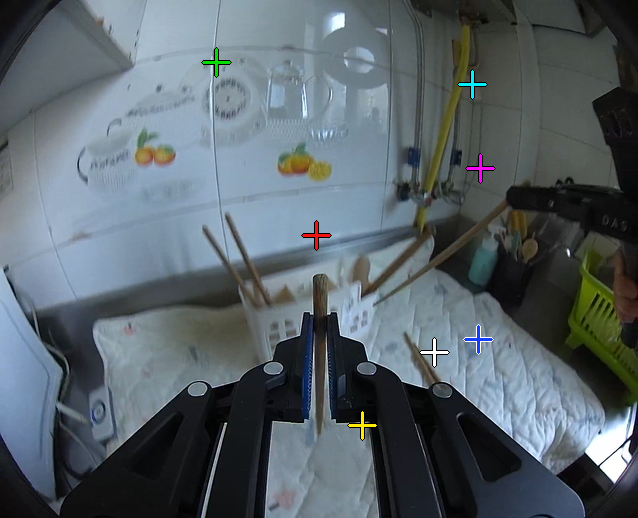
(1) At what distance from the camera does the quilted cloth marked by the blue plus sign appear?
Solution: About 15.0 inches.
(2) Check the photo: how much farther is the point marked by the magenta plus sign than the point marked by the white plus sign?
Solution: About 7.4 inches.
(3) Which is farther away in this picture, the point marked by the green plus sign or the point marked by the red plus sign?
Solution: The point marked by the red plus sign.
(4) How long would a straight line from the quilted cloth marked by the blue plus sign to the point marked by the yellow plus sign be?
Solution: About 11.0 inches.
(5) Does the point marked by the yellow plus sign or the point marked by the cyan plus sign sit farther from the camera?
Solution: The point marked by the cyan plus sign.
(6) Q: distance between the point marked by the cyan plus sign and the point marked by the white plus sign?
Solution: About 25.6 inches.
